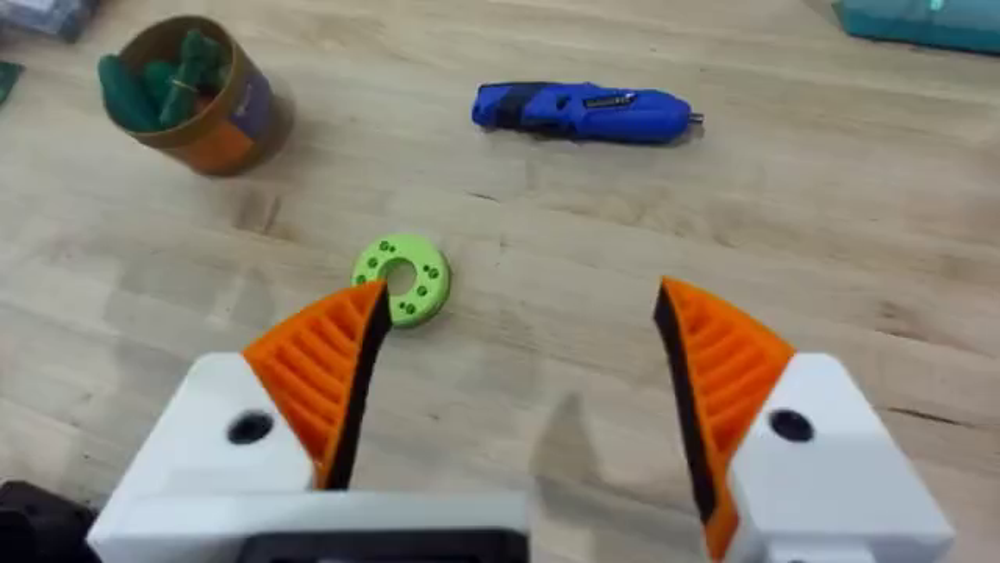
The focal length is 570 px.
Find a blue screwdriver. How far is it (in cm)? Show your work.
Location: (585, 110)
Opposite edges: (476, 104), (703, 119)
Span in pixels = √((703 − 476)² + (119 − 104)²) = 227 px
Real span ≈ 21.8 cm
Distance = focal length × real span / span in pixels = 570 × 21.8 / 227 = 54.7 cm
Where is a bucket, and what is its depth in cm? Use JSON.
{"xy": [221, 139], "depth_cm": 56.5}
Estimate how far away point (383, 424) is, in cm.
51.1
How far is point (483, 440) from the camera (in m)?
0.492
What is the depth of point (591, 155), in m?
0.560
